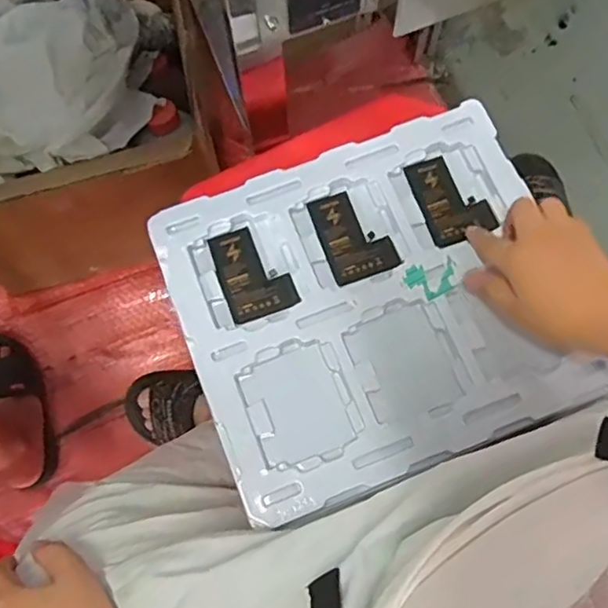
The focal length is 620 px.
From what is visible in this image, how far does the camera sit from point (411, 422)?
1.584ft

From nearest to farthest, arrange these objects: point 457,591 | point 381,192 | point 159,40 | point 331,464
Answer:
point 457,591 < point 331,464 < point 381,192 < point 159,40

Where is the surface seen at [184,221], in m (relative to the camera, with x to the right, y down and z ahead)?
(-0.103, -0.071, 0.529)

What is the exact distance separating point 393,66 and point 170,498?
889 mm

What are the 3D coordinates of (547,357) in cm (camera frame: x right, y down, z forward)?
(19.5, 4.3, 49.2)

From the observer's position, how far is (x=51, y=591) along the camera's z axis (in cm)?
40.0

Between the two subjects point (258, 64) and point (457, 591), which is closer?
point (457, 591)

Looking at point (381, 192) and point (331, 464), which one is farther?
point (381, 192)

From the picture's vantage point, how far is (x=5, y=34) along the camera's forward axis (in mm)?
745

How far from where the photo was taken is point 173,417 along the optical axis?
0.764 meters

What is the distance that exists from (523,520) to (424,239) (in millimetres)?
256

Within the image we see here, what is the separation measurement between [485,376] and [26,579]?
36.0 cm

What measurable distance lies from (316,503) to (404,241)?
0.744 feet

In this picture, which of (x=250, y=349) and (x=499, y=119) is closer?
(x=250, y=349)

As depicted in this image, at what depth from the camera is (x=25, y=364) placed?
0.995 metres

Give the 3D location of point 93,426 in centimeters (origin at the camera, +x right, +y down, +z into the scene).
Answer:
(-33.5, 19.4, 98.0)

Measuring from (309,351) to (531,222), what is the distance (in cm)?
19.9

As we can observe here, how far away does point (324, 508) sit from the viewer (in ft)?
1.511

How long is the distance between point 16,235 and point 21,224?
0.022 metres

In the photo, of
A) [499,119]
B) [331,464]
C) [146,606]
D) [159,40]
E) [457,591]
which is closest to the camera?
[457,591]

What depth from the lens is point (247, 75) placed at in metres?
0.529

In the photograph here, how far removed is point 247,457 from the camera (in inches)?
18.67

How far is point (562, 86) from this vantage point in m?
1.182
